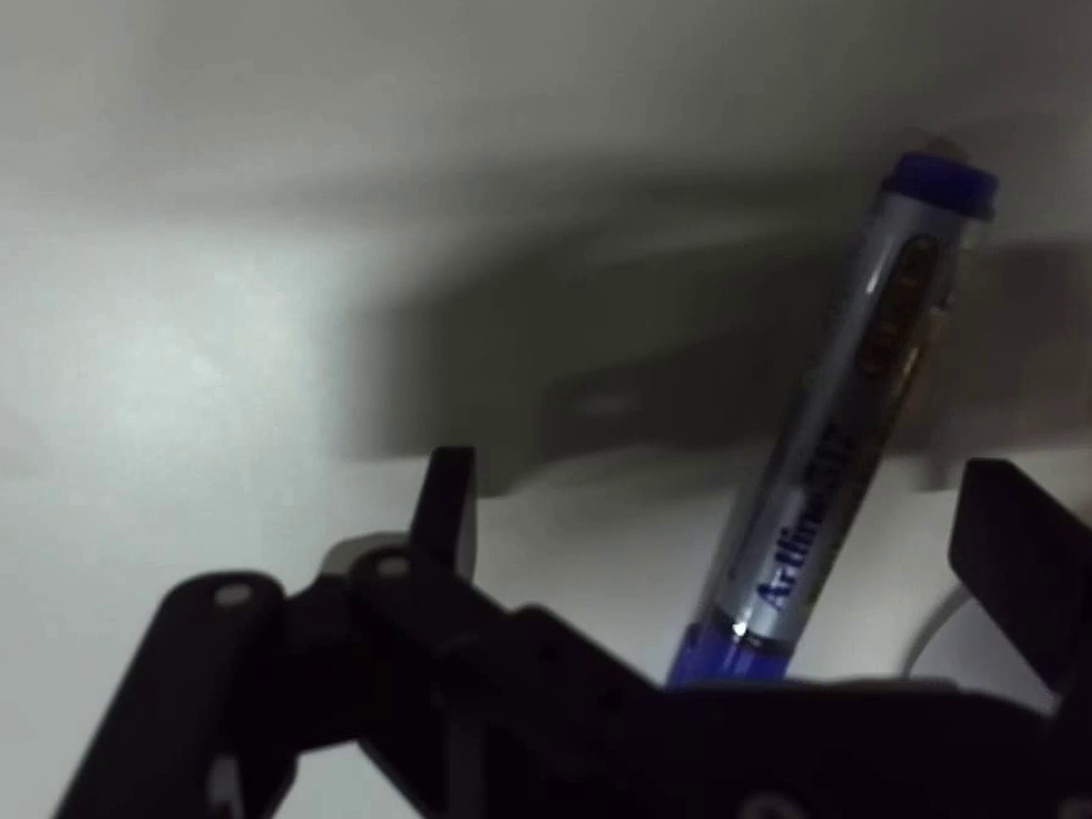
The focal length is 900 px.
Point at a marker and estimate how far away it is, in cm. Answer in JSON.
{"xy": [796, 510], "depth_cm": 16.2}
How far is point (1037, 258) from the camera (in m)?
0.167
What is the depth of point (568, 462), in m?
0.173
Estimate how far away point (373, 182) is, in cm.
15.5
